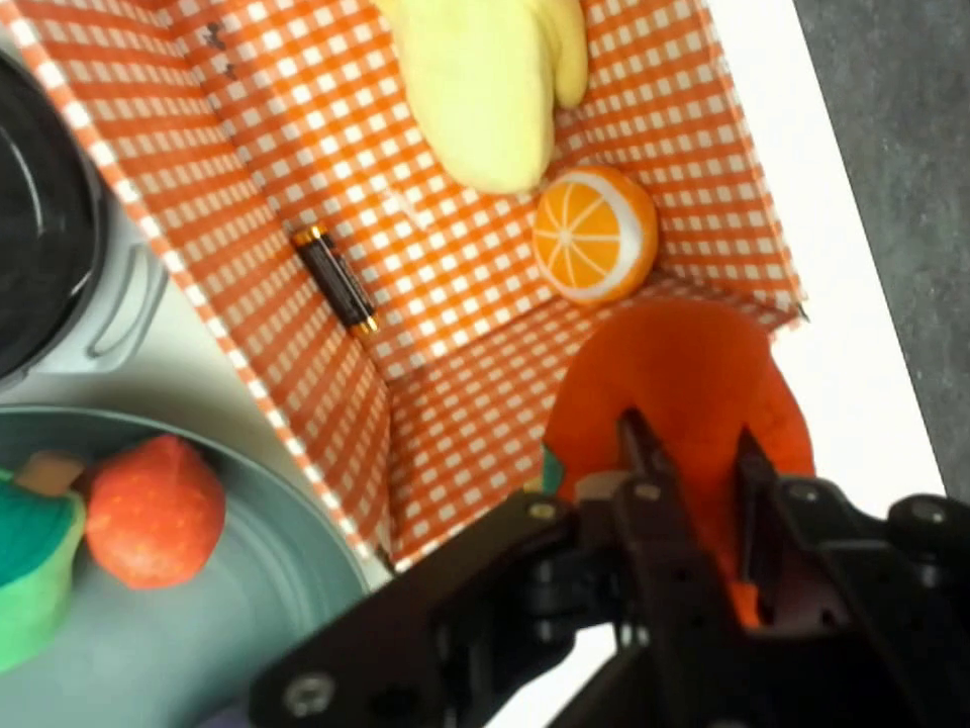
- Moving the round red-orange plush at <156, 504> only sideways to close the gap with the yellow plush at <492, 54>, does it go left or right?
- right
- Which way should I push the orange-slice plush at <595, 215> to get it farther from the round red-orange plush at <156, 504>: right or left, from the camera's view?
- right
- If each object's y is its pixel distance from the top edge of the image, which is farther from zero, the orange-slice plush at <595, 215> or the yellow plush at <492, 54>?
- the orange-slice plush
